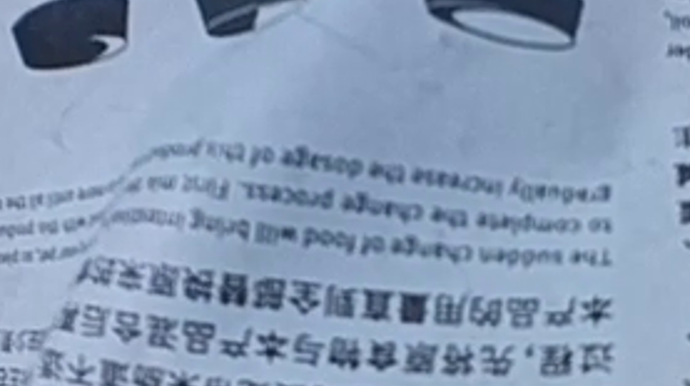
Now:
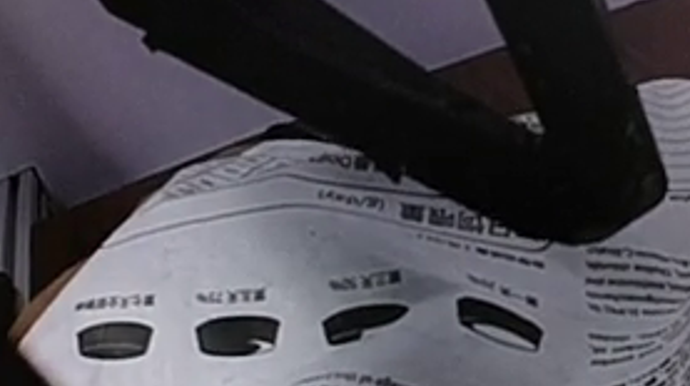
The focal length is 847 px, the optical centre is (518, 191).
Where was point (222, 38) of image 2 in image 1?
moved
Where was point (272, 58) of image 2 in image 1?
moved
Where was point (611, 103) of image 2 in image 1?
moved
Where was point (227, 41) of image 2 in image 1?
moved
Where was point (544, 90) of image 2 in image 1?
moved
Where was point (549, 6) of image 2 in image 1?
moved
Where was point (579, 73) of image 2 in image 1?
moved
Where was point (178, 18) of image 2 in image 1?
moved
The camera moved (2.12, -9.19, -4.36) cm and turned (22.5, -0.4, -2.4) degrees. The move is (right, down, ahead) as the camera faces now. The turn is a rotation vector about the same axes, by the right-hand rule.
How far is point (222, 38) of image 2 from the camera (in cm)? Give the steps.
Match in image 1: it moved, so can't triangulate
Depth ~ 9.9 cm
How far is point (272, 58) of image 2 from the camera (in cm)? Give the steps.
Match in image 1: it moved, so can't triangulate
Depth ~ 9.9 cm
